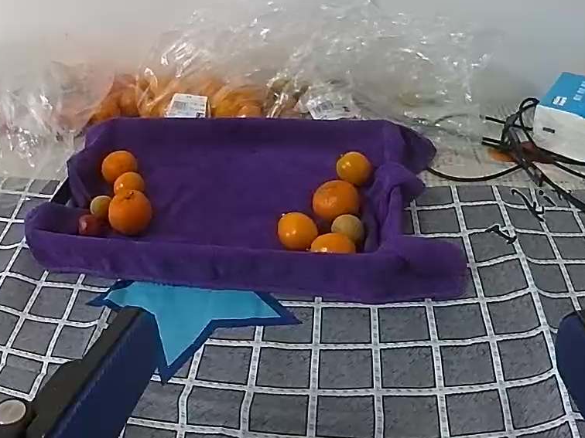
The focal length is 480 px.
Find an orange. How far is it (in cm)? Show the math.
Location: (337, 196)
Edges: (312, 205), (358, 193)
Size in the image = √((358 - 312)² + (205 - 193)²) = 48 px
True size ≈ 4.2 cm
Depth = focal length · true size / size in the image = 480 · 4.2 / 48 = 42.0 cm
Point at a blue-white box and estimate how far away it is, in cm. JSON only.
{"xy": [573, 116], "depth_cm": 50.8}
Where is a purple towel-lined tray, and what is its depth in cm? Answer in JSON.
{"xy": [221, 178], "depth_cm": 47.8}
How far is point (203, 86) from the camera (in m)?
0.576
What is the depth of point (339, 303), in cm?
36.0
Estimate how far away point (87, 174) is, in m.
0.441
